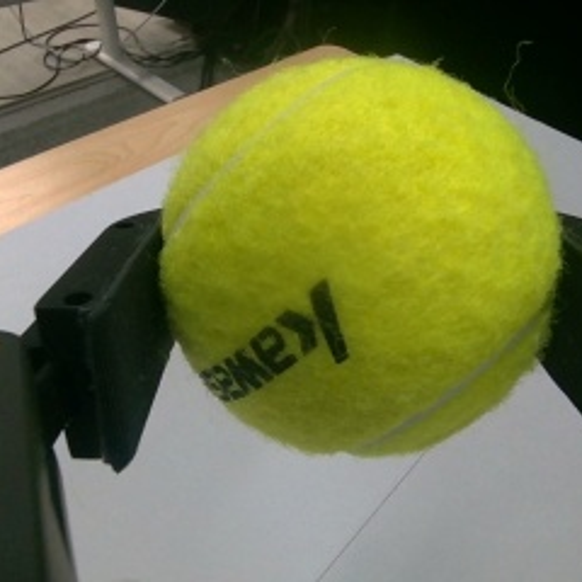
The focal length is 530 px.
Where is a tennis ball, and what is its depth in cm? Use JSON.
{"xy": [360, 260], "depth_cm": 7.5}
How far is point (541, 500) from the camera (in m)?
0.268
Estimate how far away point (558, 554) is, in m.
0.252
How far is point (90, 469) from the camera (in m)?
0.254
